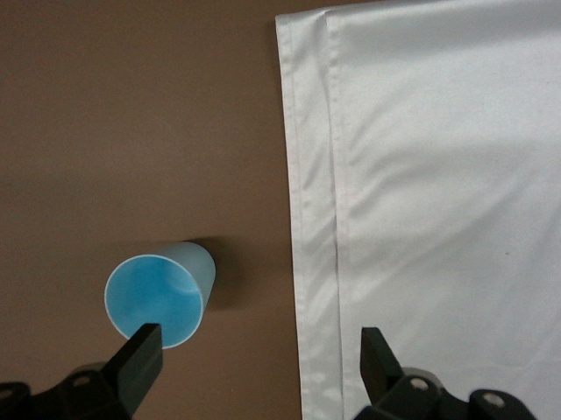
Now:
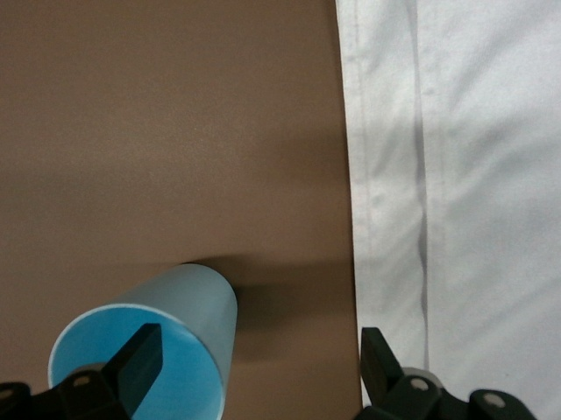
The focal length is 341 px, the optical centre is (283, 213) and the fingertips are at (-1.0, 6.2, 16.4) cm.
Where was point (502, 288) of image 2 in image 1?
[386, 263]
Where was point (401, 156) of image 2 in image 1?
[321, 176]
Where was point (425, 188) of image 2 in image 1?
[335, 197]
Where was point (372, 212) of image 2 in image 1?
[303, 211]
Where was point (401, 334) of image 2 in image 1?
[321, 293]
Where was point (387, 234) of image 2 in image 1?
[312, 225]
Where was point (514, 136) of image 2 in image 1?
[389, 167]
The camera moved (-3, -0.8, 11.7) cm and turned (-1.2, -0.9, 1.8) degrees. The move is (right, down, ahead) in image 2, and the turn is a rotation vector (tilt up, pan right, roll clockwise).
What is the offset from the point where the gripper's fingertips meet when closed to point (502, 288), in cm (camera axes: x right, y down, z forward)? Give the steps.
Same point in image 1: (386, 263)
Lens distortion: small
With the camera's turn undone = (386, 263) rotated by (1.2, 0.9, -1.8) degrees = (393, 253)
Shift in x = 393 - 502 = -109 px
Pixels from centre = 393 - 283 = 110 px
Depth = (focal length · move right - pixels from centre · move ahead) / shift = (341 · (-3) - 110 · 11.7) / (-109) = (-1023 - 1287) / (-109) = -2310 / (-109) = 21.2 cm
Right of the camera ≈ 13.8 cm
Down from the camera ≈ 4.7 cm
Offset = (right, down, depth) - fingertips = (13.8, 4.7, 21.2) - (-1.0, 6.2, 16.4) = (14.8, -1.5, 4.8) cm
Would closing now pinch that exact spot? no
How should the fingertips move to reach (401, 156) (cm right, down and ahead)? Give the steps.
Same point in image 1: (321, 176)
Lens distortion: small
With the camera's turn undone = (321, 176) rotated by (1.2, 0.9, -1.8) degrees = (325, 167)
Shift in x = 325 - 401 = -76 px
Pixels from centre = 325 - 283 = 42 px
Depth = (focal length · move right - pixels from centre · move ahead) / shift = (341 · (-3) - 42 · 11.7) / (-76) = (-1023 - 491.4) / (-76) = -1514.4 / (-76) = 19.9 cm
Right of the camera = (x - centre x) · depth / focal length = (401 - 283) · 19.9 / 341 = 6.9 cm
Down from the camera = (y - centre y) · depth / focal length = (156 - 213) · 19.9 / 341 = -3.3 cm
Offset = (right, down, depth) - fingertips = (6.9, -3.3, 19.9) - (-1.0, 6.2, 16.4) = (7.9, -9.5, 3.5) cm
Would closing now pinch that exact spot? no
